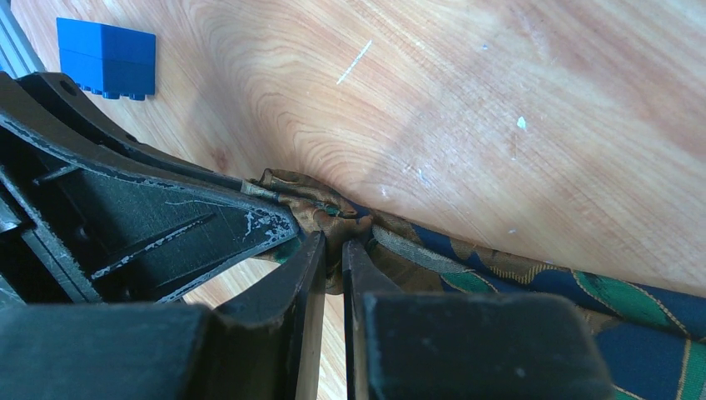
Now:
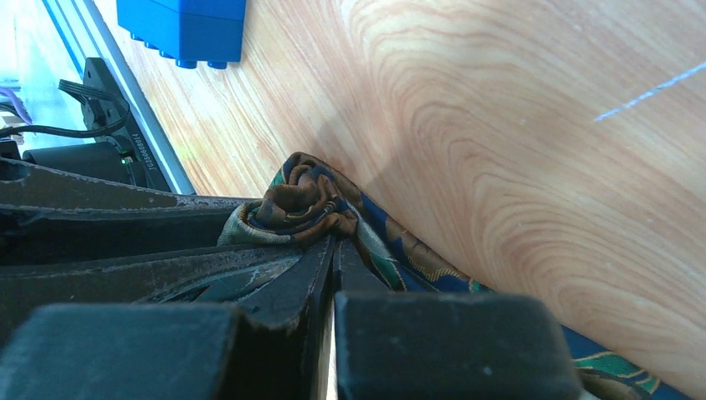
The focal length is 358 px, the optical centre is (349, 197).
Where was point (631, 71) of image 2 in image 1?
[345, 52]
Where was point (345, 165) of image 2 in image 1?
[225, 151]
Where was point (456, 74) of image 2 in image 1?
[273, 73]
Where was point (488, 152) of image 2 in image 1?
[296, 117]
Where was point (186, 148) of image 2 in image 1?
hidden
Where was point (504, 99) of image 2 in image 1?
[297, 82]
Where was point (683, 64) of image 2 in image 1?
[362, 44]
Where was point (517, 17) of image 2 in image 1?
[293, 34]
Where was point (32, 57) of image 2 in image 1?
out of view
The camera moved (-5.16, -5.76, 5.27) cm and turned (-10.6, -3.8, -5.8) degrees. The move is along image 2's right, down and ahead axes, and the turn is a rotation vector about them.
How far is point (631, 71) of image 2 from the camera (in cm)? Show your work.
Match in image 1: (345, 52)
Lens distortion: small
Corrected for the turn = (345, 52) rotated by (10.6, 3.8, 5.8) degrees = (389, -31)
Disparity in x = 389 − 631 = -242 px
Pixels from centre = 389 − 349 = 40 px
Depth = (focal length × move right − pixels from centre × move ahead) ÷ disparity = (358 × (-5.16) − 40 × 5.27) ÷ (-242) = (-1847.28 − 210.8) ÷ (-242) = -2058.08 ÷ (-242) = 8.5 cm
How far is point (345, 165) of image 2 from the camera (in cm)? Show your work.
Match in image 1: (225, 151)
Lens distortion: small
Corrected for the turn = (225, 151) rotated by (10.6, 3.8, 5.8) degrees = (255, 71)
Disparity in y = 71 − 165 = -94 px
Pixels from centre = 71 − 197 = -126 px
Depth = (focal length × move down − pixels from centre × move ahead) ÷ disparity = (358 × (-5.76) − (-126) × 5.27) ÷ (-94) = (-2062.08 − (-664.02)) ÷ (-94) = -1398.06 ÷ (-94) = 14.9 cm
